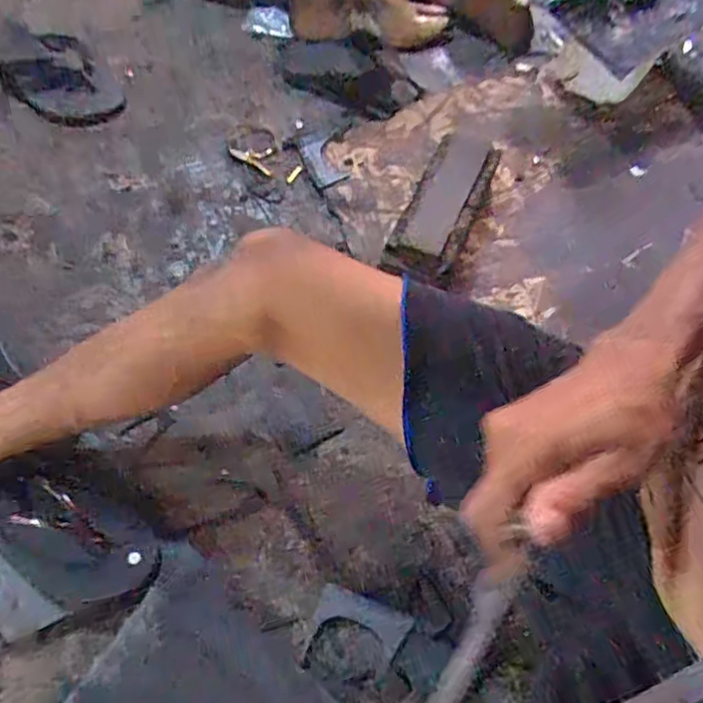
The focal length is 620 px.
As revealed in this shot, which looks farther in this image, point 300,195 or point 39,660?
point 300,195

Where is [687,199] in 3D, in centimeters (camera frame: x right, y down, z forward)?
(44.0, -19.9, 81.8)

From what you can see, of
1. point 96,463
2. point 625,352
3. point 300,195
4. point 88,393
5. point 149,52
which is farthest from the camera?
point 149,52

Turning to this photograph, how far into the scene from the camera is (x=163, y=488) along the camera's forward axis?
2.175 feet

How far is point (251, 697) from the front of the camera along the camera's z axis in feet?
1.957

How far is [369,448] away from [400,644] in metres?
0.199

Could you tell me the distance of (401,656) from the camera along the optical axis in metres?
0.609

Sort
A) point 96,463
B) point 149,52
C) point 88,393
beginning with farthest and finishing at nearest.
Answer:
point 149,52 → point 96,463 → point 88,393

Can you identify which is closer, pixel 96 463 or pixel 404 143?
pixel 96 463

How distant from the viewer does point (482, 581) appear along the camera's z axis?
28.7cm

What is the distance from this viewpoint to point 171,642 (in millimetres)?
607

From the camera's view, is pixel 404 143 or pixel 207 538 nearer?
pixel 207 538

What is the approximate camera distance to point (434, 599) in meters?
0.631

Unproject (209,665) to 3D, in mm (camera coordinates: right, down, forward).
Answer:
(-137, 304, 604)

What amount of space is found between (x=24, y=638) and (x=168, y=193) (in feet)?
1.753

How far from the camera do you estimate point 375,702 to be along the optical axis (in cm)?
59.6

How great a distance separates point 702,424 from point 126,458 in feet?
1.754

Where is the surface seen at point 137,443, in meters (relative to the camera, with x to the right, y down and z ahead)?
(-0.228, 0.098, 0.665)

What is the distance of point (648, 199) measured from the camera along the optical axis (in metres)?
0.840

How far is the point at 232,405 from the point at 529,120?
0.577m

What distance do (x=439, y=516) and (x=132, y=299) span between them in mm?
454

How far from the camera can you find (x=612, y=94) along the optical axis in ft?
2.904

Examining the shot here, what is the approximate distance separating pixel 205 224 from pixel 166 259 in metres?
0.070
